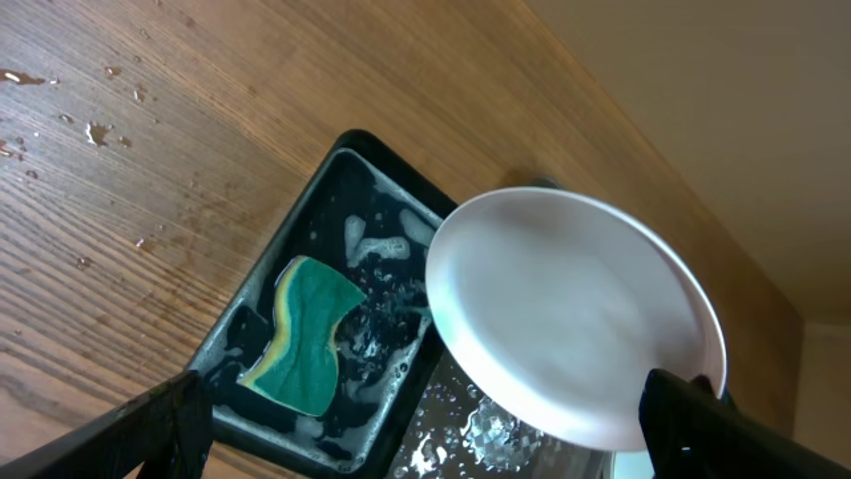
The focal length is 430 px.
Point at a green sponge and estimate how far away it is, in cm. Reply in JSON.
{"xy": [294, 373], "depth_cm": 36.2}
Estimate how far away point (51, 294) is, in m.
0.292
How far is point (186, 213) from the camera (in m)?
0.339
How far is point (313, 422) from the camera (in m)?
0.368
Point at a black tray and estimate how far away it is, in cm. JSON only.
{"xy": [338, 445], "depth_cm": 37.8}
